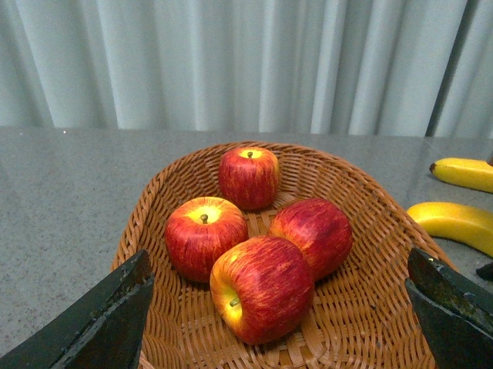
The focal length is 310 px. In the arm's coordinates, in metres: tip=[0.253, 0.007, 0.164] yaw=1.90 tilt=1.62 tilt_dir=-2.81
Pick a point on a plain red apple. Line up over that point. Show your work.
Plain red apple: at (263, 284)
Where the gripper would land: below the image
Offset right in the image ≈ 0.003 m
Offset up in the image ≈ 0.062 m
Image right, in the arm's axes = (cos(yaw), sin(yaw)) = (cos(1.90), sin(1.90)) = (-0.323, 0.946)
Image up, in the arm's axes = (-sin(yaw), cos(yaw)) = (-0.946, -0.323)
Move = offset right × image right + offset up × image up = 0.003 × (-0.323, 0.946) + 0.062 × (-0.946, -0.323) = (-0.060, -0.017) m
New position = tip + move = (0.253, 0.007) + (-0.060, -0.017) = (0.193, -0.010) m
Distance to move = √((-0.060)² + (-0.017)²) = 0.062 m
Lined up before the move (within 0.02 m)? 0.062 ≥ 0.02, so no
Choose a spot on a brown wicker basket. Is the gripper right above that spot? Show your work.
Brown wicker basket: at (360, 324)
Where the gripper would land: below the image
Offset right in the image ≈ 0.082 m
Offset up in the image ≈ 0.080 m
Image right, in the arm's axes = (cos(yaw), sin(yaw)) = (cos(1.90), sin(1.90)) = (-0.323, 0.946)
Image up, in the arm's axes = (-sin(yaw), cos(yaw)) = (-0.946, -0.323)
Move = offset right × image right + offset up × image up = 0.082 × (-0.323, 0.946) + 0.080 × (-0.946, -0.323) = (-0.102, 0.052) m
New position = tip + move = (0.253, 0.007) + (-0.102, 0.052) = (0.151, 0.059) m
Distance to move = √((-0.102)² + 0.052²) = 0.114 m
Lined up (within 0.02 m)? 0.114 ≥ 0.02, so no
